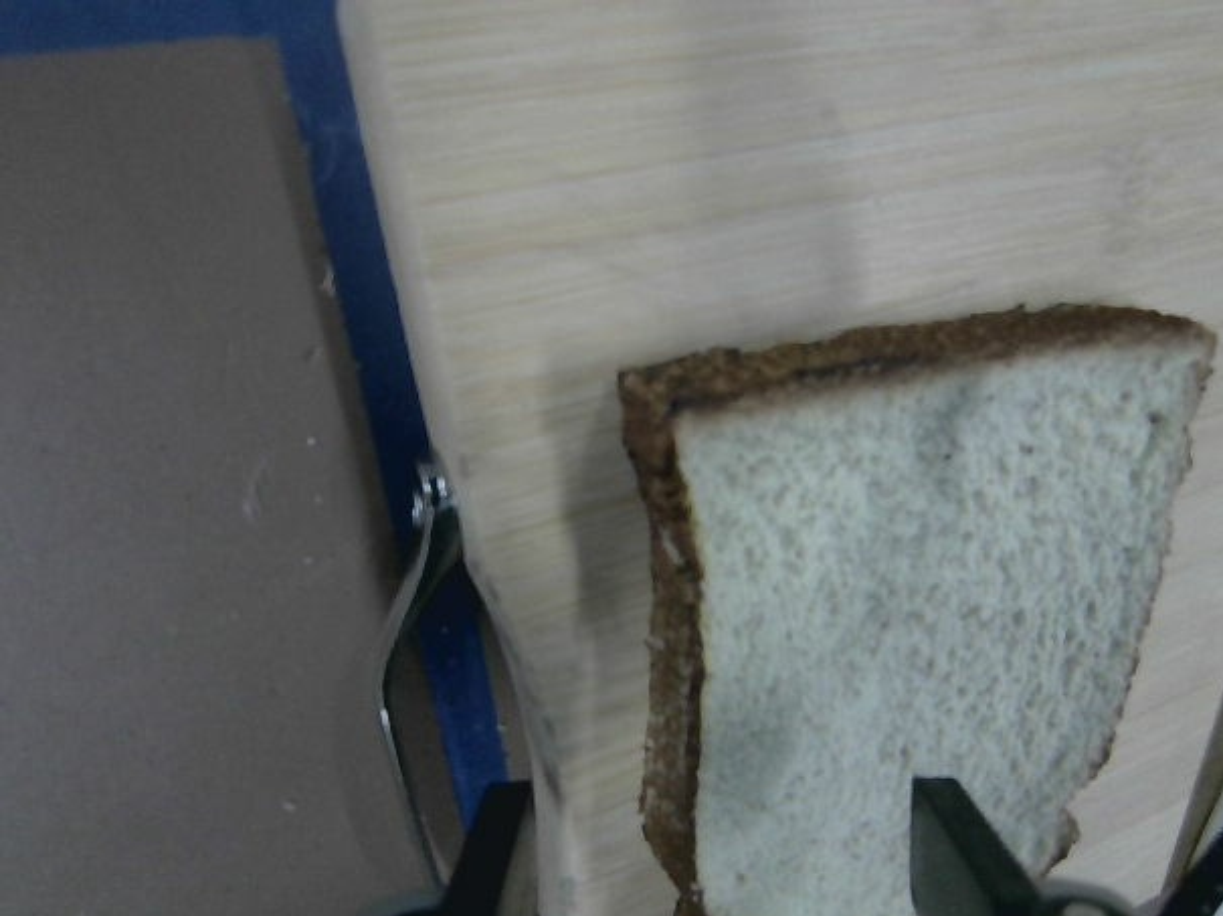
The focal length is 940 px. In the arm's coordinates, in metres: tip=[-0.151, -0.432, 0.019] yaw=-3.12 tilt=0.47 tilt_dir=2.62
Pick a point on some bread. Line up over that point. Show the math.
Bread: pixel (910, 520)
Where the gripper would land: (720, 823)
Gap right in the picture ≈ 0.031 m
Gap up in the picture ≈ 0.051 m
Picture right, in the arm's axes = (cos(yaw), sin(yaw)) = (cos(-3.12), sin(-3.12)) = (-1.000, -0.022)
Picture up, in the arm's axes = (-sin(yaw), cos(yaw)) = (0.022, -1.000)
Move = gap right × picture right + gap up × picture up = 0.031 × (-1.000, -0.022) + 0.051 × (0.022, -1.000) = (-0.030, -0.052) m
Target = tip + move = (-0.151, -0.432) + (-0.030, -0.052) = (-0.181, -0.484) m
Length of the move = √((-0.030)² + (-0.052)²) = 0.060 m
Lined up already (within 0.02 m)? 0.060 ≥ 0.02, so no
